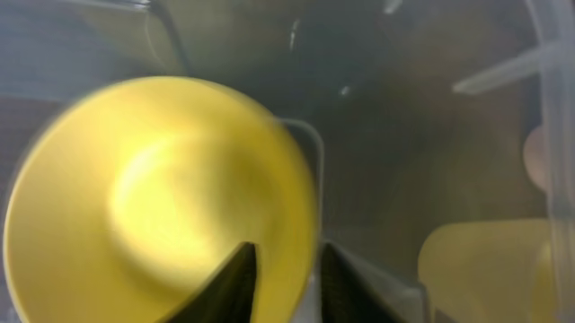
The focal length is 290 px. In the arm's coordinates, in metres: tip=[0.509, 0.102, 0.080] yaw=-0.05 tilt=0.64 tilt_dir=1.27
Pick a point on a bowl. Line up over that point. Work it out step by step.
Bowl: at (154, 197)
Where the gripper would land: (259, 242)
Offset right in the image ≈ -0.051 m
Offset up in the image ≈ 0.024 m
Image right, in the arm's axes = (cos(yaw), sin(yaw)) = (cos(-0.05), sin(-0.05)) = (0.999, -0.050)
Image up, in the arm's axes = (-sin(yaw), cos(yaw)) = (0.050, 0.999)
Move = offset right × image right + offset up × image up = -0.051 × (0.999, -0.050) + 0.024 × (0.050, 0.999) = (-0.050, 0.027) m
Target = tip + move = (0.509, 0.102) + (-0.050, 0.027) = (0.459, 0.129) m
Distance to move = √((-0.050)² + 0.027²) = 0.057 m
Already lined up (within 0.02 m)? 0.057 ≥ 0.02, so no
